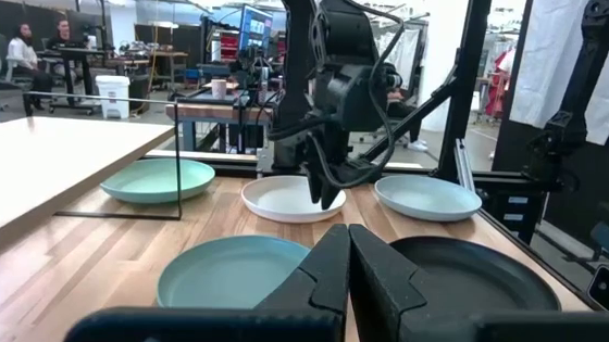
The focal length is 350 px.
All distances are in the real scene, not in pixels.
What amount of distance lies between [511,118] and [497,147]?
26.9 cm

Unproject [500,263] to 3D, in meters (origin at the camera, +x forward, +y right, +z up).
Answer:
(0.440, 0.254, -0.120)

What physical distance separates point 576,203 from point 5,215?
3066 mm

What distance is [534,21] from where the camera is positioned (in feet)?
8.693

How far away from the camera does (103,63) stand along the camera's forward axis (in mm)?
4367

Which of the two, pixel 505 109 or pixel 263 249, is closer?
pixel 263 249

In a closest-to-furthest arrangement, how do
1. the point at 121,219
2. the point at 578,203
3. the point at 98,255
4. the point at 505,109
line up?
the point at 98,255 → the point at 121,219 → the point at 578,203 → the point at 505,109

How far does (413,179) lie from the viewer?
0.753 m

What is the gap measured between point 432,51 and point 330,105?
4538 millimetres

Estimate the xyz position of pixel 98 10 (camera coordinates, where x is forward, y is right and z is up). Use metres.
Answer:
(4.398, -2.502, 1.957)

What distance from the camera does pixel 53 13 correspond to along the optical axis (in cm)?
433.5

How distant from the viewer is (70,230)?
1.658 feet

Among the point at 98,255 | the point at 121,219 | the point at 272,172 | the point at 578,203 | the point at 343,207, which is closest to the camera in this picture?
the point at 98,255

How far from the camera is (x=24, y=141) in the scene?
0.383 m

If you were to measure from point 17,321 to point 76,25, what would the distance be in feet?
16.556

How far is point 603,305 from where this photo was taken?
37.8 centimetres

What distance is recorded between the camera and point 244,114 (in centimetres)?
178.9

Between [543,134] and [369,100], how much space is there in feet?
2.152

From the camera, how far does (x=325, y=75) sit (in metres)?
0.468

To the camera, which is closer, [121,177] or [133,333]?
[133,333]

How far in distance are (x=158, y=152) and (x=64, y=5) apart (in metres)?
4.797

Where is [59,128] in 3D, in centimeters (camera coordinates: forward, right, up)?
(44.7, -30.4, 5.2)

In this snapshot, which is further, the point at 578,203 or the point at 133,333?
the point at 578,203
